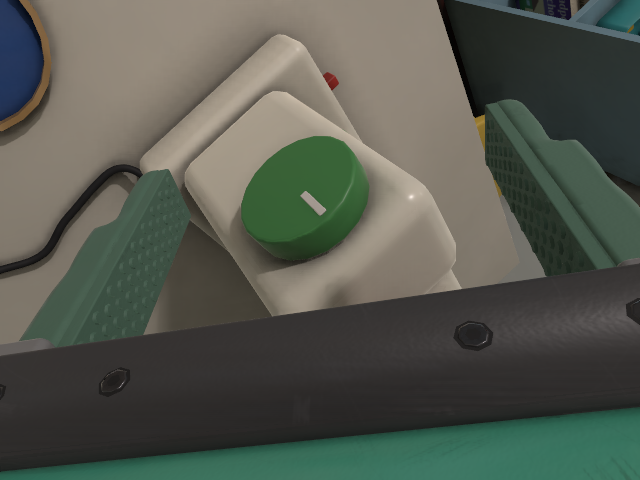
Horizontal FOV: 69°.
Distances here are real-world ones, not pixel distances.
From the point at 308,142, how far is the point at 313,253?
0.207 ft

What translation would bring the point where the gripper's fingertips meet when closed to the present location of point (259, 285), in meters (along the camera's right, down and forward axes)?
(-0.033, 0.049, 0.092)

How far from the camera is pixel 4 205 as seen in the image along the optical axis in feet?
1.126

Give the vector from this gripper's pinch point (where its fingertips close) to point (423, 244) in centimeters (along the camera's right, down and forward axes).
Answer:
(5.2, 2.7, 8.9)

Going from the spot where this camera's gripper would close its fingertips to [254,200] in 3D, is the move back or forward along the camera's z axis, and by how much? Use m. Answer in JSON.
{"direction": "forward", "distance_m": 0.092}

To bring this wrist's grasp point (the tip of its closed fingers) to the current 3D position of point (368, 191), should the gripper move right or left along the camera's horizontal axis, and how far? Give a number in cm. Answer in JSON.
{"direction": "right", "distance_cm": 2.3}

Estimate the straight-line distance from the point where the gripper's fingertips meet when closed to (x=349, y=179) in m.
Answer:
0.068

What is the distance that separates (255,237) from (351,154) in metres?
0.062

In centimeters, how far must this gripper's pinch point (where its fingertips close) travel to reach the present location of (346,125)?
26.3

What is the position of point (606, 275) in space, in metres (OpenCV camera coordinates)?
(0.038, 0.005, 0.062)

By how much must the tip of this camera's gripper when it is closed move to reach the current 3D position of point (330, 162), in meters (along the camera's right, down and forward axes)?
(0.004, -0.014, 0.079)

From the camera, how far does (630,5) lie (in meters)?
1.074

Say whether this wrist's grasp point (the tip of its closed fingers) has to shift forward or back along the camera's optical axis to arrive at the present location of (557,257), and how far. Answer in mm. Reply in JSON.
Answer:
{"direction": "back", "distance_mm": 54}

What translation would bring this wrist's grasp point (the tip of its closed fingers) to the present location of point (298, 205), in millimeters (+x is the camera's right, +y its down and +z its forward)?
(-12, 8, 74)

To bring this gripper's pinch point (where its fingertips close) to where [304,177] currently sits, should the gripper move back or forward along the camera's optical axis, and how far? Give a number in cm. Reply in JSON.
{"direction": "forward", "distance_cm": 8.3}

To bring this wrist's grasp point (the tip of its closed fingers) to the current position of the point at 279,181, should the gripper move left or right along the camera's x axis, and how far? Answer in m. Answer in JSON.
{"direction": "left", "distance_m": 0.023}

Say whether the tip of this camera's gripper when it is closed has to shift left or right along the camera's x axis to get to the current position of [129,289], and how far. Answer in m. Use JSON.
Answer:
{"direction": "left", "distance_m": 0.051}

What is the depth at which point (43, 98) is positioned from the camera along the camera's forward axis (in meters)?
0.320

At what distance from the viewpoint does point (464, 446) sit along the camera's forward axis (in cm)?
4.8

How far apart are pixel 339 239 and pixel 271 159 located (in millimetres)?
66
